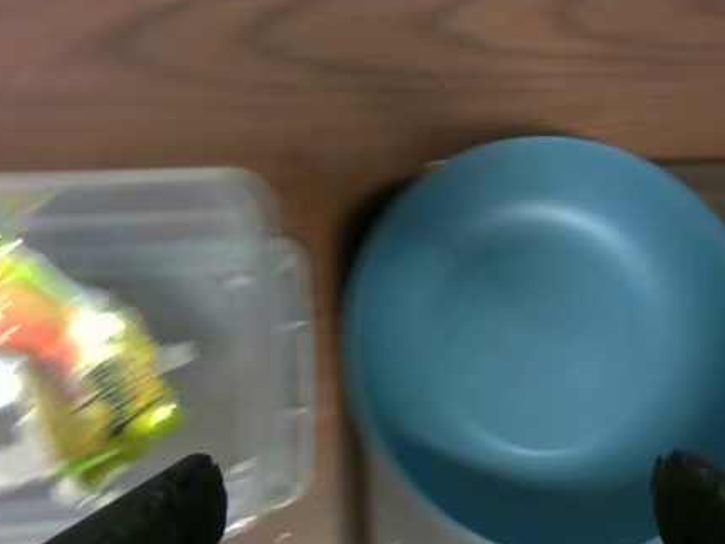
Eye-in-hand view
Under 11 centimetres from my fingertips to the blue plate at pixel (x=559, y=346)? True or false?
false
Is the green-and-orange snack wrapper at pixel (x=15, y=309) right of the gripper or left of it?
left
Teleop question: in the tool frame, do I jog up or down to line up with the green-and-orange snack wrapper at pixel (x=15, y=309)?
down
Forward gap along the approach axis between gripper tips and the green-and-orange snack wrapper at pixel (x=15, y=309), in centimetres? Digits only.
14.0
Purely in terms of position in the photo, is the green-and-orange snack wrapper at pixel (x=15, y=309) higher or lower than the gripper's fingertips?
higher
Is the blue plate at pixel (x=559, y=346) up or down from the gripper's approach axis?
down
